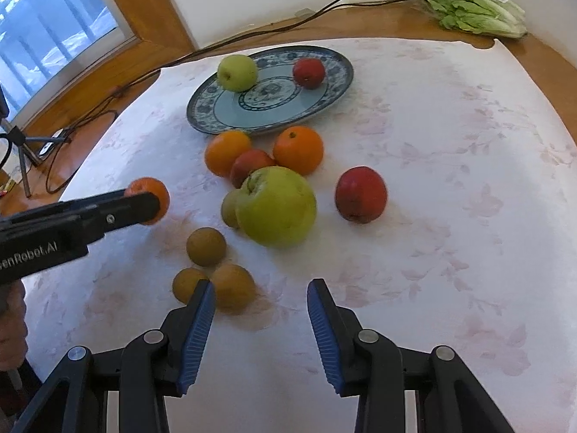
### Which object, the green apple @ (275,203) or the rough brown fruit @ (205,246), has the smaller real-world dimensions?
a) the green apple b) the rough brown fruit
b

### Pick the rough brown fruit @ (205,246) as your reference: is the orange @ (299,150) to the left or to the right in the frame?
a) left b) right
b

### In camera terms, the target is the green apple @ (275,203): what left/right, up/down and forward/back move should the rough brown fruit @ (205,246) make to get there?
a) 4.0 centimetres to the right / 2.4 centimetres up / 2.6 centimetres back b) 4.0 centimetres to the left / 2.4 centimetres down / 2.6 centimetres back c) 4.0 centimetres to the left / 2.4 centimetres up / 2.6 centimetres back d) 4.0 centimetres to the right / 2.4 centimetres down / 2.6 centimetres back
a

